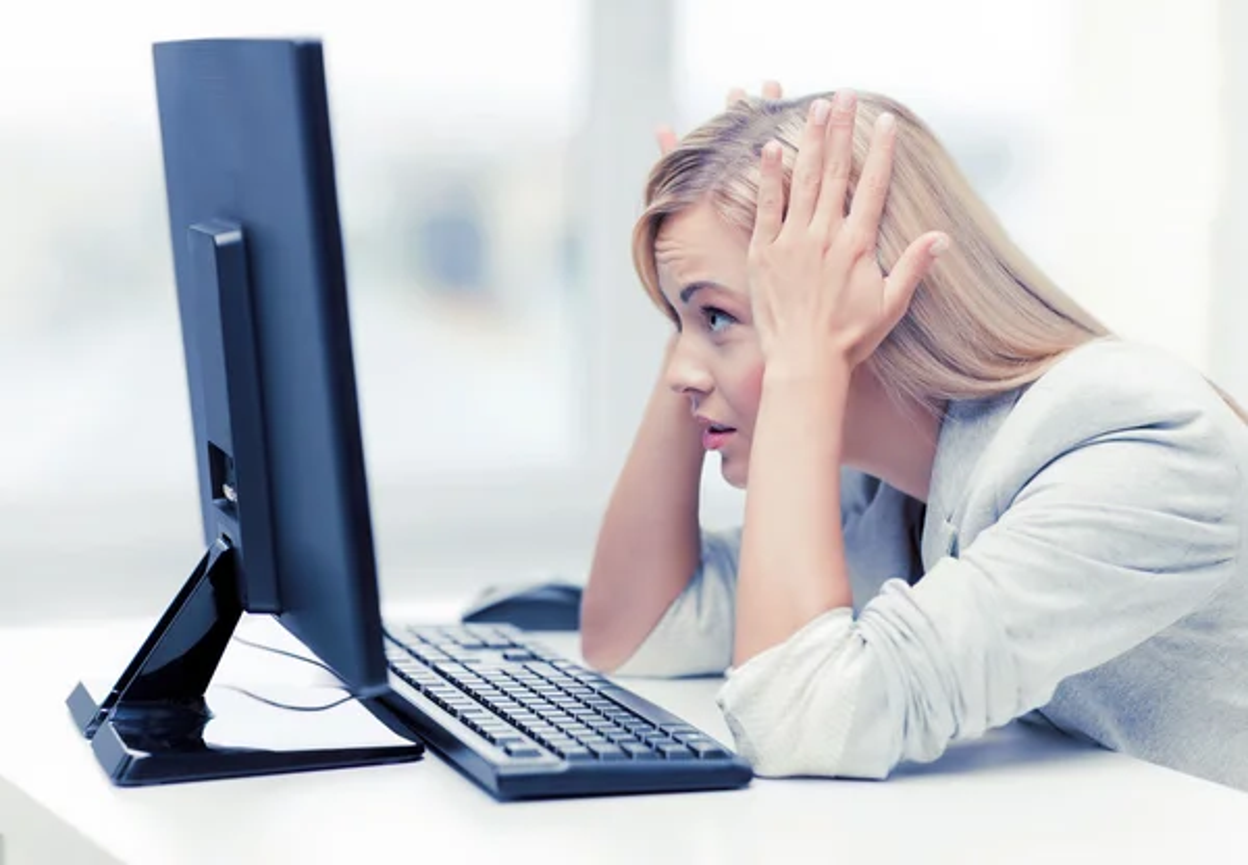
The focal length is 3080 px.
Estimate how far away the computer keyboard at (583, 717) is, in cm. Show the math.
Endpoints: (397, 626), (711, 790)
Actual size: about 20.1 cm
Apparent size = sqrt((711 - 397)^2 + (790 - 626)^2) = 354 px
Depth = focal length * actual size / apparent size = 3080 * 20.1 / 354 = 174.9 cm
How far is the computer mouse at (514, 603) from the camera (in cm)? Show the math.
Endpoints: (463, 614), (580, 614)
Actual size: about 8.7 cm
Apparent size = 580 - 463 = 117 px
Depth = focal length * actual size / apparent size = 3080 * 8.7 / 117 = 229.0 cm
